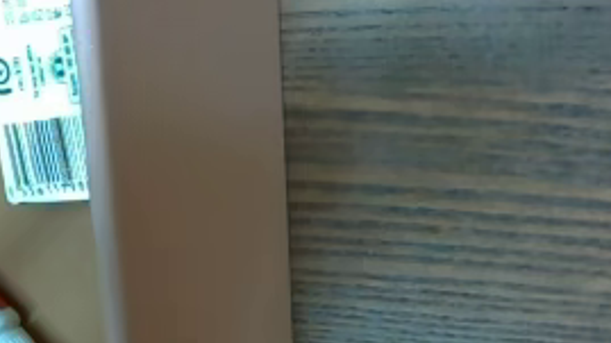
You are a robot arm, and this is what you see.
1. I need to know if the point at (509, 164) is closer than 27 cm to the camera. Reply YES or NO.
YES
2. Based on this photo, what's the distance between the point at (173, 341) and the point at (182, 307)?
My estimate is 0.6 cm.
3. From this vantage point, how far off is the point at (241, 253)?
It's 13.2 cm away.
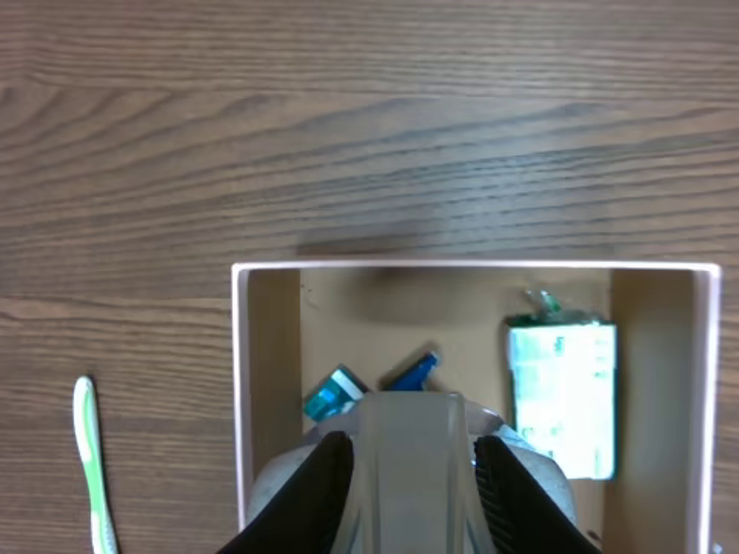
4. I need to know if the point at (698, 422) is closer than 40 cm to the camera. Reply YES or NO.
YES
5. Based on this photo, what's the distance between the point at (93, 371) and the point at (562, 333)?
My estimate is 27.3 cm.
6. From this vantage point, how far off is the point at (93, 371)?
It's 31.3 cm away.
